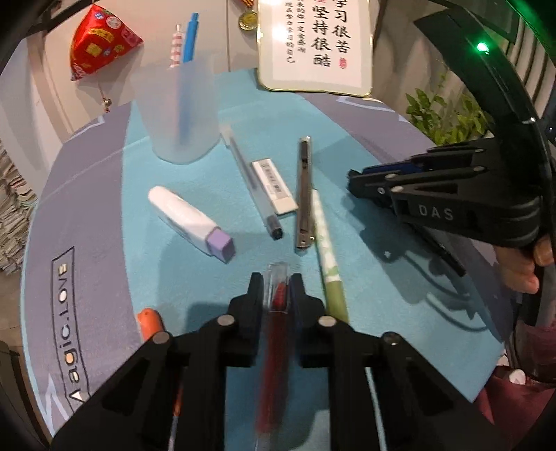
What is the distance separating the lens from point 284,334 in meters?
0.109

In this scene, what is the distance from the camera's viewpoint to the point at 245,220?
152 millimetres

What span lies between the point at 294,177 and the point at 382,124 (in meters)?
0.182

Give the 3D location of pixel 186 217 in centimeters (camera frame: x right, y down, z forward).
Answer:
(-5.8, -0.6, 12.3)

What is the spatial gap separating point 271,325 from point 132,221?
0.136 m

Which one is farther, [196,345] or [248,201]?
[248,201]

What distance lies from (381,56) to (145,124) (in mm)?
925

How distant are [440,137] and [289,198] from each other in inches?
23.55

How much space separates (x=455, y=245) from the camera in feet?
0.490

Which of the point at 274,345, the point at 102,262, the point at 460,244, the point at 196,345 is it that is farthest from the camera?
the point at 460,244

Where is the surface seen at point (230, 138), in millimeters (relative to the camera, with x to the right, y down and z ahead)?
(-51, -91, 203)

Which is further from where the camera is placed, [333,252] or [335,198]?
[335,198]

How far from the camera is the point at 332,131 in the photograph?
0.224 m

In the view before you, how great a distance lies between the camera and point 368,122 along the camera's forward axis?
249 mm

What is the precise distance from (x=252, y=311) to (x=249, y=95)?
0.962 ft

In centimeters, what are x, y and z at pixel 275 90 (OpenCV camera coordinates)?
(-0.6, -20.7, 27.7)

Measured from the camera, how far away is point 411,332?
4.30 inches

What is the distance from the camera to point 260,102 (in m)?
0.256

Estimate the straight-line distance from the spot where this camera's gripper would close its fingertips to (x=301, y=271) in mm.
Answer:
15

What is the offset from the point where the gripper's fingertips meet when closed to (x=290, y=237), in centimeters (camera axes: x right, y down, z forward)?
(0.8, -2.7, 1.6)

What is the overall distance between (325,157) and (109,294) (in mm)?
219

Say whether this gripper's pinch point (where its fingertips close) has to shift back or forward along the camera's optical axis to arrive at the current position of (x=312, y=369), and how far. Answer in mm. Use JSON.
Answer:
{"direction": "back", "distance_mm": 32}

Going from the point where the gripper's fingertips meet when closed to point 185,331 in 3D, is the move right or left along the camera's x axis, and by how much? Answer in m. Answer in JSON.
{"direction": "left", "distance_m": 0.055}

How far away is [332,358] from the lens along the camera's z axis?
2.50 inches

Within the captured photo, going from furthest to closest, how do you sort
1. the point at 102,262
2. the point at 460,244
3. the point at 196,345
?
the point at 460,244 → the point at 102,262 → the point at 196,345

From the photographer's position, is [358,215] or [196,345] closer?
[196,345]

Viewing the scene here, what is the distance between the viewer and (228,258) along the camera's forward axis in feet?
0.432
